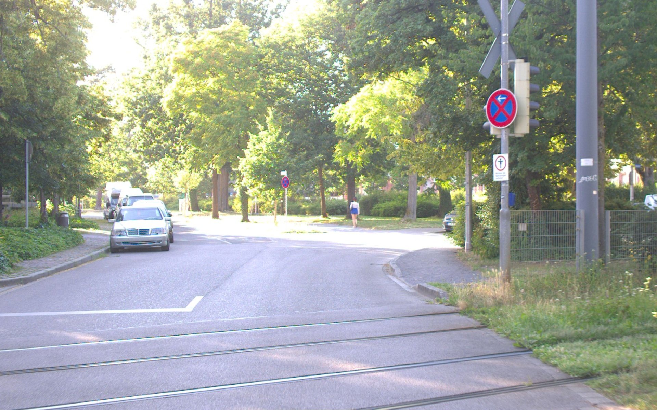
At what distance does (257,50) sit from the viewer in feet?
248

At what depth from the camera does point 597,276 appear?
18.7 meters

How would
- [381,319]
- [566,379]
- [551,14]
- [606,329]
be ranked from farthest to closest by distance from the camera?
[551,14] → [381,319] → [606,329] → [566,379]

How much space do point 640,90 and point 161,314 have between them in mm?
13801

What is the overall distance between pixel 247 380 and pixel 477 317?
555 centimetres

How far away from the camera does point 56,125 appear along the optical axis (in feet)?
127

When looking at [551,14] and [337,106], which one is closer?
[551,14]

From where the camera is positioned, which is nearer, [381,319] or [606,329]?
[606,329]

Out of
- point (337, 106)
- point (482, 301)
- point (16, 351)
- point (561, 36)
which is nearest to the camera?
point (16, 351)

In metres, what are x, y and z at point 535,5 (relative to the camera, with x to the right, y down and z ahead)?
(3.63, -3.36, 20.34)

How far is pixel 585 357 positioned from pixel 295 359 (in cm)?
264

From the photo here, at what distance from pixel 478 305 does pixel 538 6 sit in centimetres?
680

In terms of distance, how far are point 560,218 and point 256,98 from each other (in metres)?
51.4

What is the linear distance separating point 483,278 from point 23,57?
17.1 meters

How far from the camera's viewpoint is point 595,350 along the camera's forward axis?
1112 centimetres

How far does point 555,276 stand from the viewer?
20.4 meters

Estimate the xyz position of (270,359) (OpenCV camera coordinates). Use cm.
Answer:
(-51, 144, 1071)

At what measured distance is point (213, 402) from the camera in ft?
27.8

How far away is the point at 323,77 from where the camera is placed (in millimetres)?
76242

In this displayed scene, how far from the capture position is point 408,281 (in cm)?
2195

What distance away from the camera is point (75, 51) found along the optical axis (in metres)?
32.0

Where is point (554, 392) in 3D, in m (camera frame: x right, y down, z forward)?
(1.77, 1.47, 9.06)

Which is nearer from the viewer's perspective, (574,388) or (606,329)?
(574,388)
